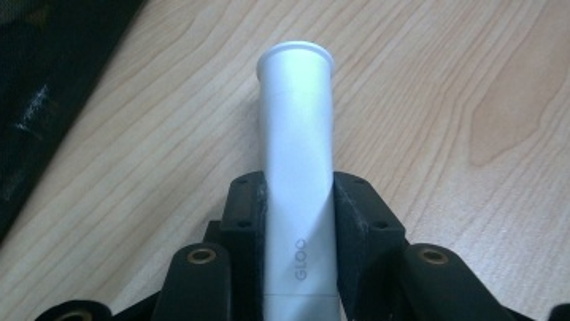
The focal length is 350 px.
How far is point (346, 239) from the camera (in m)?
0.087
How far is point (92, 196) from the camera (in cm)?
11.9
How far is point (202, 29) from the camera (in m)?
0.151
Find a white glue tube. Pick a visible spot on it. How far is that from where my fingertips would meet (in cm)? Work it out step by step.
Where the fingertips would meet: at (294, 213), depth ~ 11.4 cm
White glue tube: at (300, 302), depth ~ 8.6 cm
Ahead = object depth - fingertip depth = 8.6 - 11.4 = -2.8 cm
Right of the fingertips ~ -0.1 cm
Down from the fingertips ~ 2.1 cm
Straight-line distance = sqrt(ahead**2 + right**2 + down**2) = sqrt((-2.8)**2 + (-0.1)**2 + 2.1**2) = 3.5 cm
